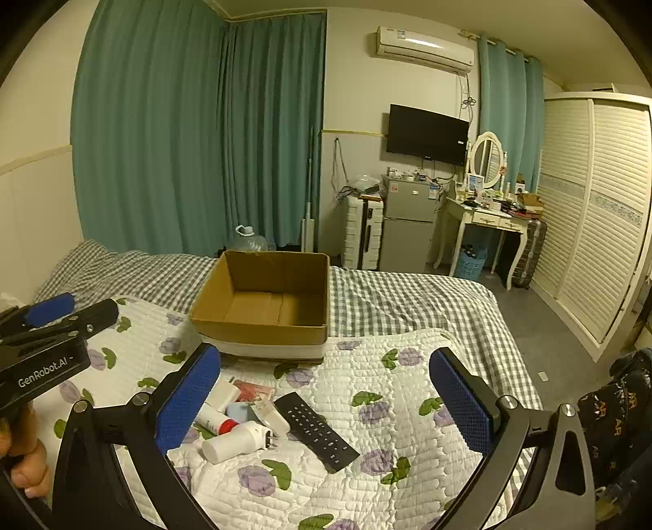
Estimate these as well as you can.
Q1. Depth to the spot at pixel <418, 182>, please. I need it in cm. Digits only.
A1. 171

Q2. If I'm looking through this camera, how far away is the spot at pixel <327, 265> in cm? Digits only.
A2. 48

Q3. Tell me the distance from the viewpoint to the spot at pixel <212, 315>. I need it in cm. Digits only.
A3. 43

Q4. Would you say the spot at pixel <531, 192> lies more than 100 cm from where the camera is?
A4. Yes.

Q5. In this picture, how far from the camera is the spot at pixel <404, 160> in cm? Digits only.
A5. 195

Q6. Tell me if the spot at pixel <358, 115> is farther away than the spot at pixel <336, 314>.
A6. Yes.

